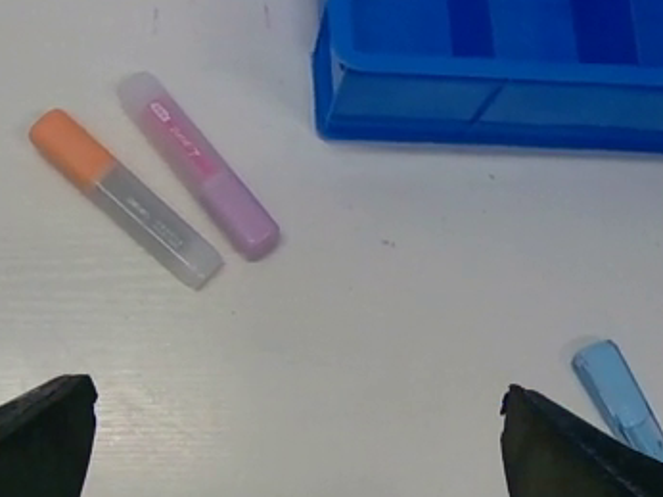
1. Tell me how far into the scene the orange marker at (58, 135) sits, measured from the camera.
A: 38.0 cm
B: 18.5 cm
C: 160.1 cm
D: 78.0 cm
A
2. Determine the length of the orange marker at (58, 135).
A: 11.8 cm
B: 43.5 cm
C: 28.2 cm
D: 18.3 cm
A
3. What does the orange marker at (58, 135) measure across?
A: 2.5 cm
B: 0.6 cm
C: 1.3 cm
A
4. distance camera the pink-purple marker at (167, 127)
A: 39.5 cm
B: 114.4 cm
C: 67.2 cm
A
